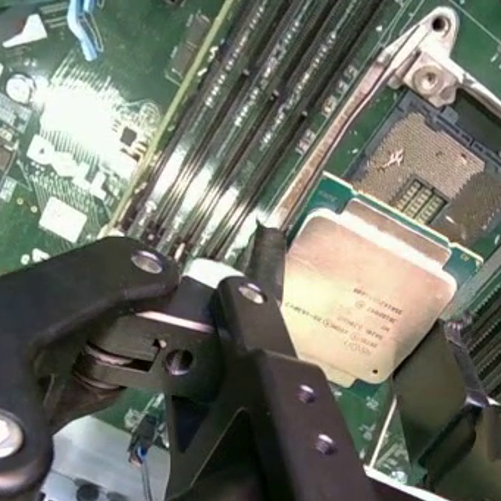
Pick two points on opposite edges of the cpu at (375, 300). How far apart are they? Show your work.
Actual size ≈ 4.1 cm
Edges: (288, 252), (428, 330)
Apparent size = √((428 − 288)² + (330 − 252)²) = 160 px
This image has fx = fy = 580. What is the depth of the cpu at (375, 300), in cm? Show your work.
Depth = focal length × actual size ÷ apparent size = 580 × 4.1 ÷ 160 = 14.9 cm
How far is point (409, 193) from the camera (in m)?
0.187
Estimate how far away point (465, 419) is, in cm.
12.3
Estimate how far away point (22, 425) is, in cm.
6.3
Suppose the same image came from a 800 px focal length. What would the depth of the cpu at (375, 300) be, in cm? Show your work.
Depth = focal length × actual size ÷ apparent size = 800 × 4.1 ÷ 160 = 20.5 cm
